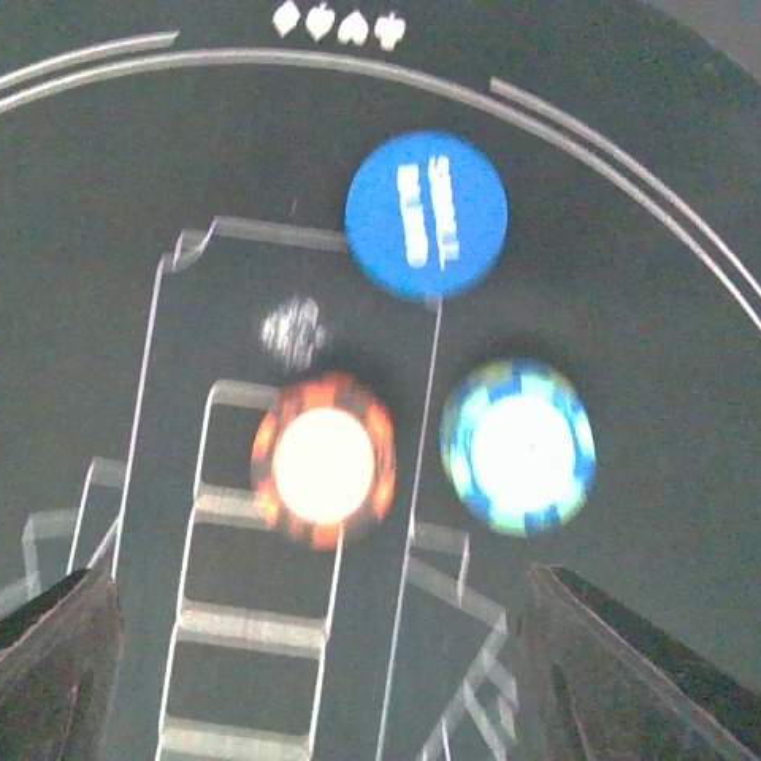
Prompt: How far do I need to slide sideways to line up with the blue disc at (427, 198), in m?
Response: Right by 0.032 m

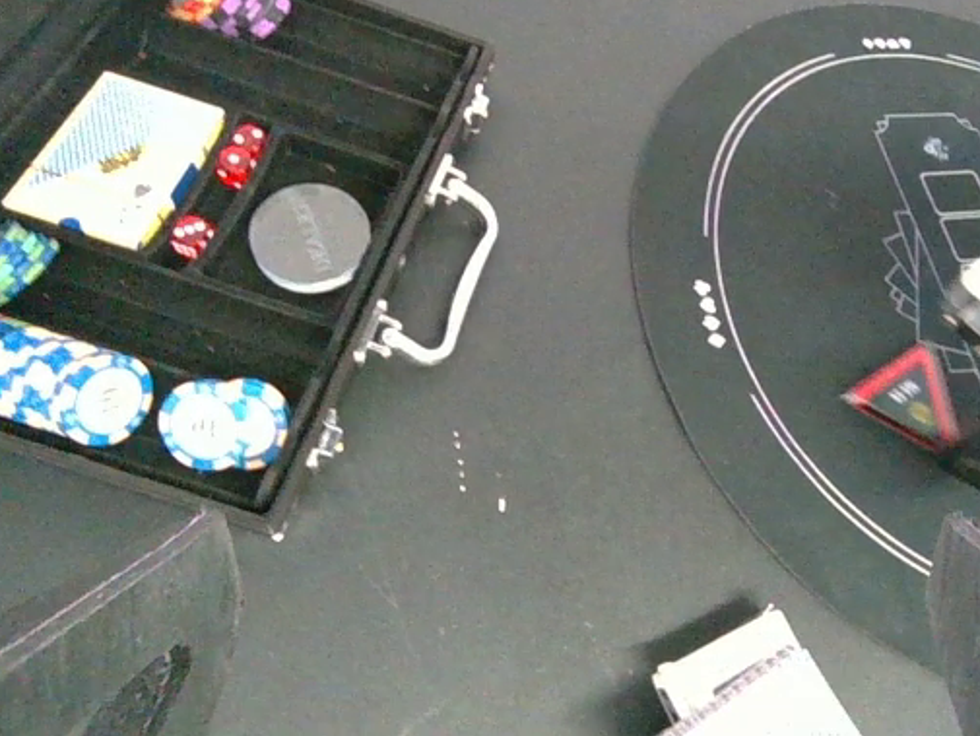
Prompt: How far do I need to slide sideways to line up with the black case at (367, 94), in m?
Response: Left by 0.126 m

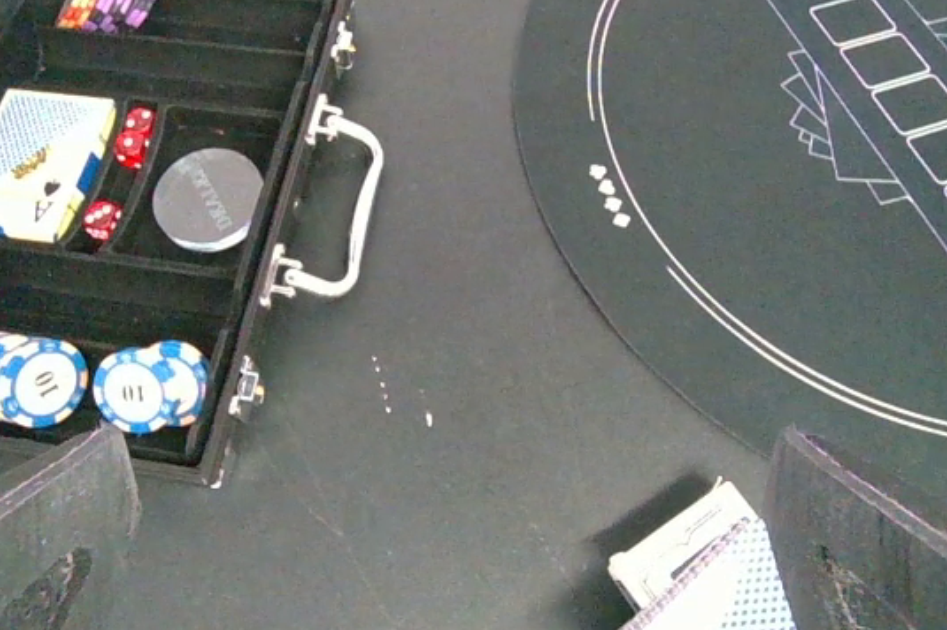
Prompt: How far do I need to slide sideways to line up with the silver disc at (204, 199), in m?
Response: Left by 0.135 m

